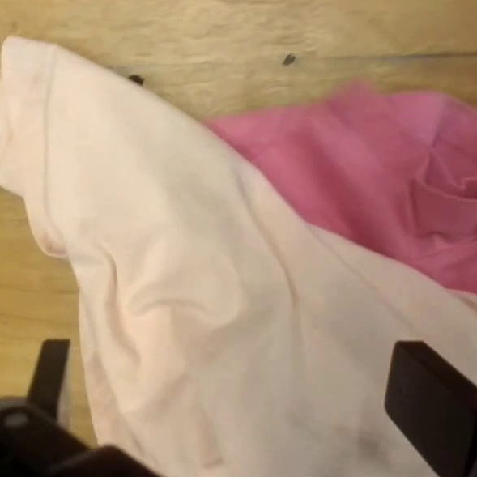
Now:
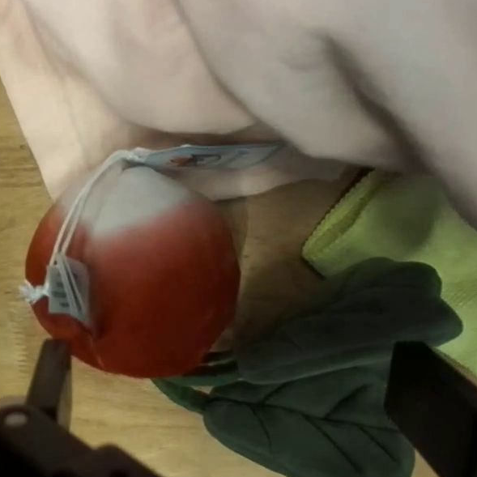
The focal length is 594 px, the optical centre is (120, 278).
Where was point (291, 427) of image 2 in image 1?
out of view
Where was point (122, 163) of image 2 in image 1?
out of view
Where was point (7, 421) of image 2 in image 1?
on the gripper
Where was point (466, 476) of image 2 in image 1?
on the gripper
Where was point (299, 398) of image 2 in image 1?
out of view
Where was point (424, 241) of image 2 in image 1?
out of view
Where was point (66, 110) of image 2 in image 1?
out of view
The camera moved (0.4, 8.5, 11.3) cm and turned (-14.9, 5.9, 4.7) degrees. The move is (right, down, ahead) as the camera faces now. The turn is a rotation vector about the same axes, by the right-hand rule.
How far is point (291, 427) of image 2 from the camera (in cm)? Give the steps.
Match in image 1: out of view, so can't triangulate
Depth ≈ 23.2 cm
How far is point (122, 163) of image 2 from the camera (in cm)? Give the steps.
Match in image 1: out of view, so can't triangulate
Depth ≈ 20.5 cm
